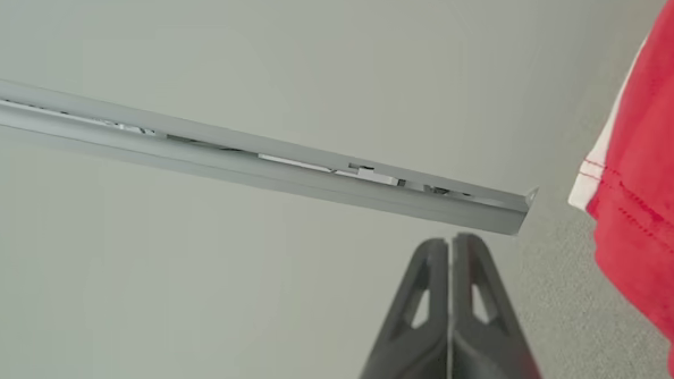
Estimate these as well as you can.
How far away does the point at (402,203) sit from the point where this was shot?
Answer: 0.798 meters
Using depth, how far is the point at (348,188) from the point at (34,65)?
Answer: 0.412 meters
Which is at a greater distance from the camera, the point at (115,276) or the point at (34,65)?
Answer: The point at (115,276)
